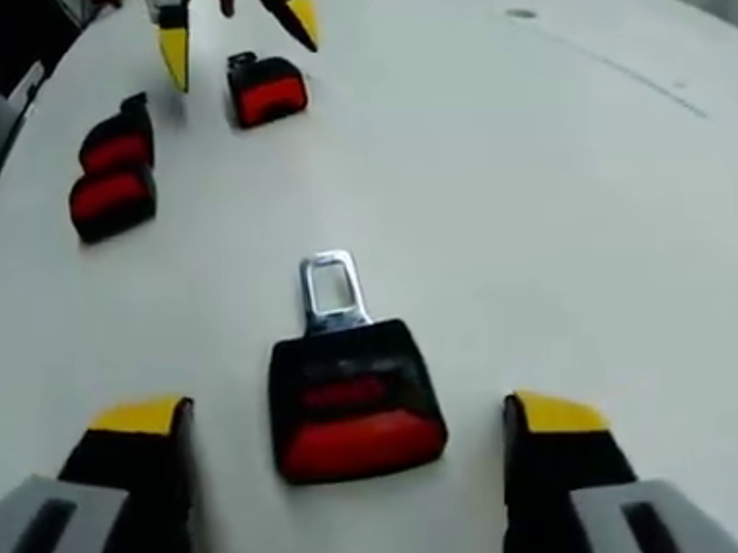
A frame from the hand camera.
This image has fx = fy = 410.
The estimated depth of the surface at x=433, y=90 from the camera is 27.3 centimeters.
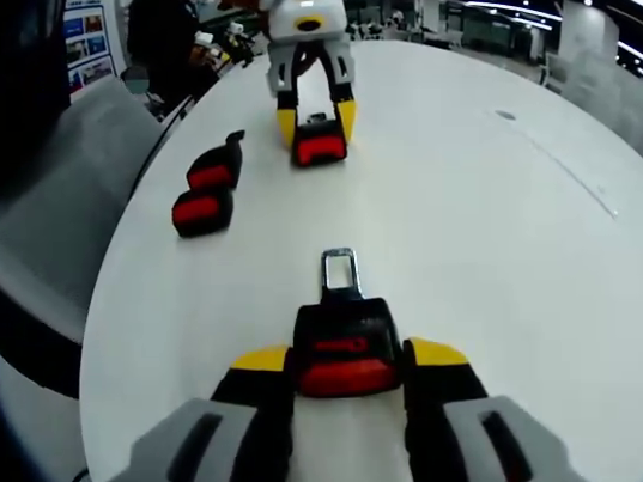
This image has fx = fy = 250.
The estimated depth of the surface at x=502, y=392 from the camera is 9.0 centimeters.
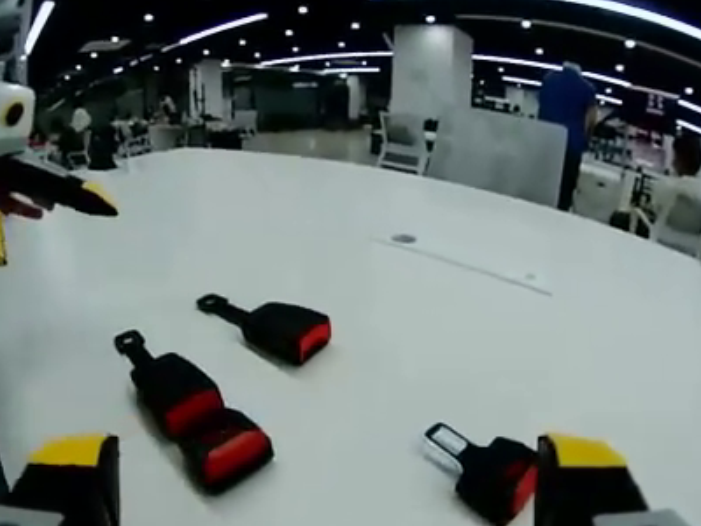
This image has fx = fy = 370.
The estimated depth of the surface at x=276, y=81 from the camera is 572.1 centimeters.
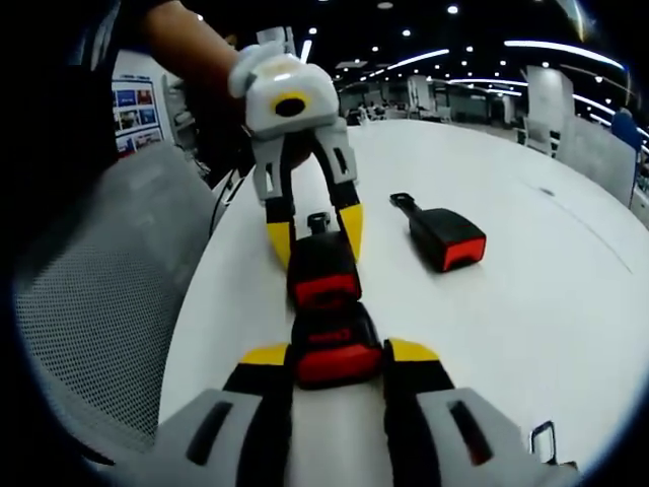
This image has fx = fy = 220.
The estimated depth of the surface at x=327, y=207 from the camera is 28.7 centimeters.
